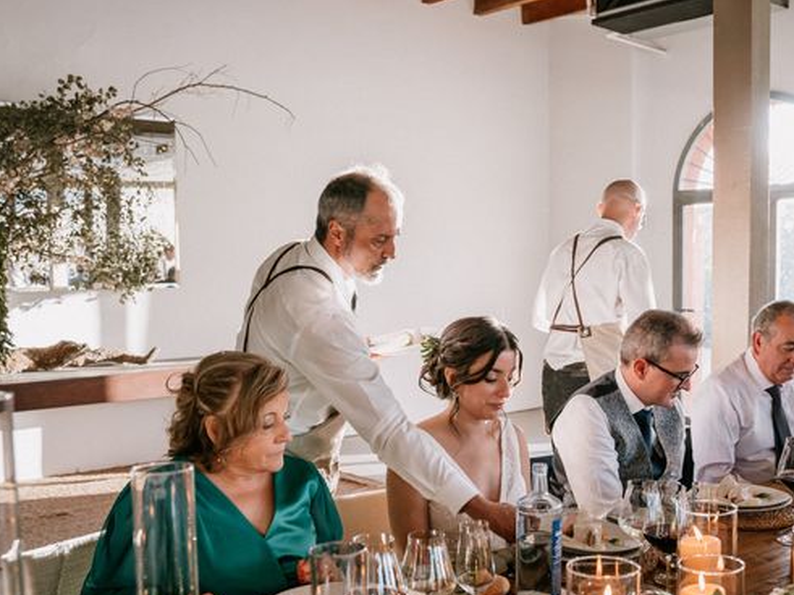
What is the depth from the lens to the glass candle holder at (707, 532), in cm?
180.2
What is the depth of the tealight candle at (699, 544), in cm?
178.1
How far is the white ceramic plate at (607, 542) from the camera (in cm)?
197.8
